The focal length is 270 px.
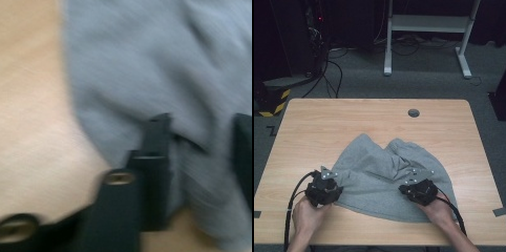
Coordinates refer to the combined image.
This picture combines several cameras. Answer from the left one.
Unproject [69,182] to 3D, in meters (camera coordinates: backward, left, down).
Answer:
(-0.139, 0.027, 0.027)

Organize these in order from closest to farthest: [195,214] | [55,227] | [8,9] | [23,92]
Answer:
1. [55,227]
2. [195,214]
3. [23,92]
4. [8,9]

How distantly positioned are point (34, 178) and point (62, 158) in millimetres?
16

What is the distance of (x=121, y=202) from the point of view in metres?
0.06

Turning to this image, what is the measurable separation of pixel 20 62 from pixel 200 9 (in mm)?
106

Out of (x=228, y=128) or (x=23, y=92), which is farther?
(x=23, y=92)

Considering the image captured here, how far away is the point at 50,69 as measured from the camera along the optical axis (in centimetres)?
16.0

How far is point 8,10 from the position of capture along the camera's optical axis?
178 mm

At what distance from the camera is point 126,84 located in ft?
0.42

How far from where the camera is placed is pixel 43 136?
149 millimetres

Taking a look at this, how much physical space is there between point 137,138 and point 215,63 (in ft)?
0.18

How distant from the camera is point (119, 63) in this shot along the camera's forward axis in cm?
13.8

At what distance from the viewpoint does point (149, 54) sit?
13.8 centimetres

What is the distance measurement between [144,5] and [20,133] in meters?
0.10

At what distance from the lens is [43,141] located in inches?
5.81

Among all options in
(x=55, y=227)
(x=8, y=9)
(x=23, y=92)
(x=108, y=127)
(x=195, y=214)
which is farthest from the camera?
(x=8, y=9)

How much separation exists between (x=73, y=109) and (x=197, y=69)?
0.06 m

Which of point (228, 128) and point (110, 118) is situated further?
point (110, 118)

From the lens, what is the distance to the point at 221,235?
0.10 metres

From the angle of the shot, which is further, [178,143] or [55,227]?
[178,143]

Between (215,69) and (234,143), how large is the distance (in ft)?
0.15

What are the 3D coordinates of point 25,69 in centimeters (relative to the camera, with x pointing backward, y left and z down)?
(-16.2, 5.5, -3.2)

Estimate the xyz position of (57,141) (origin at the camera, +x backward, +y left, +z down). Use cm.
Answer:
(-14.6, 3.4, 0.8)
